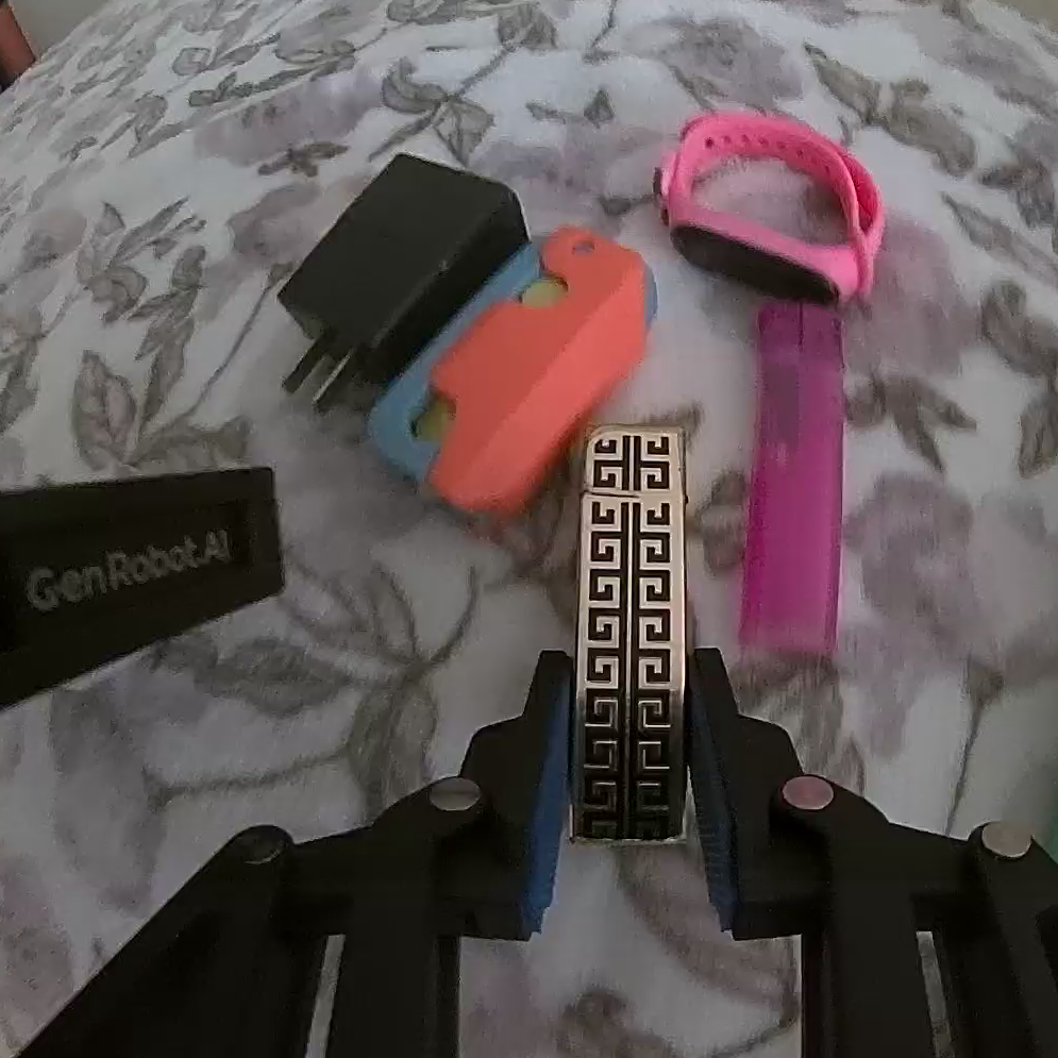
Can you estimate how wide the translucent purple lighter actually is (centimetres)?
=> ~1.9 centimetres.
How far back from the lens is the pink wristband at <718, 241> (centimetres)?
=> ~15.2 centimetres.
